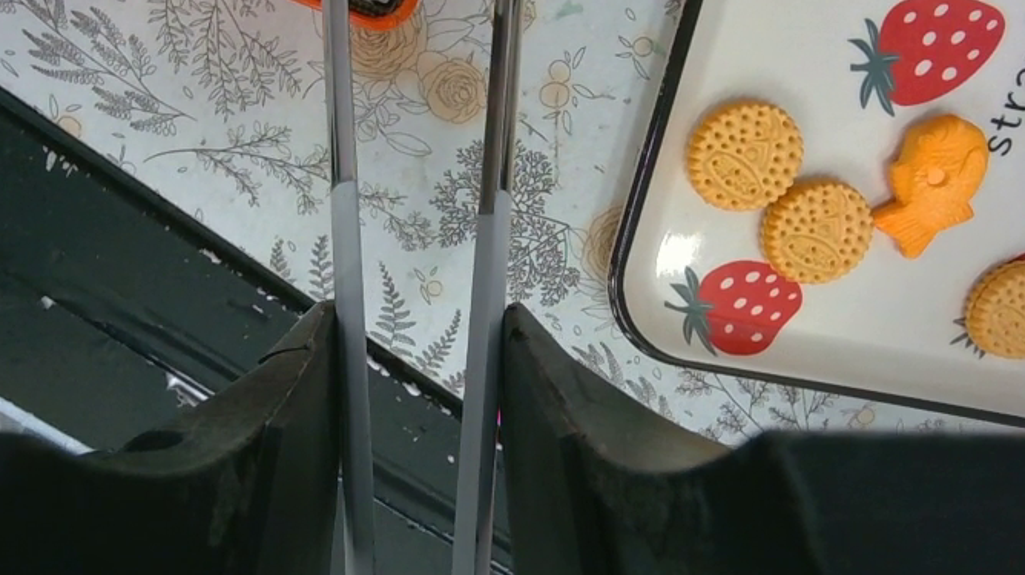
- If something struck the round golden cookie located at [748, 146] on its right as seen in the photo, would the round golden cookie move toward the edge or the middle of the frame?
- The middle
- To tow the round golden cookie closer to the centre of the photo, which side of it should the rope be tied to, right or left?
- Left
